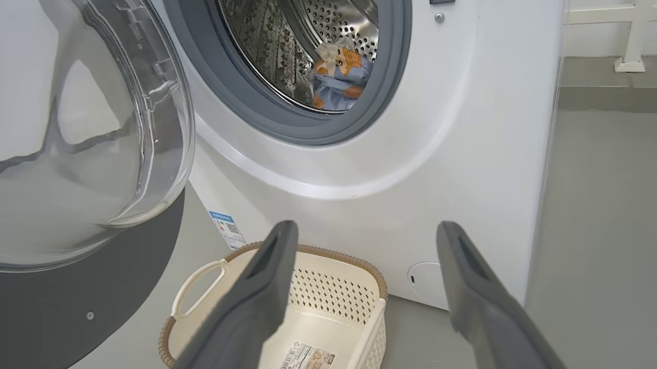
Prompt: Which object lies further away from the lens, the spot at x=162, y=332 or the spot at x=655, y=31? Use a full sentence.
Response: Of the spot at x=162, y=332 and the spot at x=655, y=31, the one farther from the camera is the spot at x=655, y=31.

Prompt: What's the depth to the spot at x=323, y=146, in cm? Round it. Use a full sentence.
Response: By my estimate, the spot at x=323, y=146 is 47 centimetres from the camera.

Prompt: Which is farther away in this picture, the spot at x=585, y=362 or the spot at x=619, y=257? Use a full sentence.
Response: In this photo, of the spot at x=585, y=362 and the spot at x=619, y=257, the more distant one is the spot at x=619, y=257.

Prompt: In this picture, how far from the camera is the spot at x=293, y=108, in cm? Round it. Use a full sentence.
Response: From where the picture was taken, the spot at x=293, y=108 is about 51 centimetres away.

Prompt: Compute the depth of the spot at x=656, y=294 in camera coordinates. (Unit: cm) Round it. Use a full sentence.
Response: Along the camera's viewing axis, the spot at x=656, y=294 is 46 centimetres out.

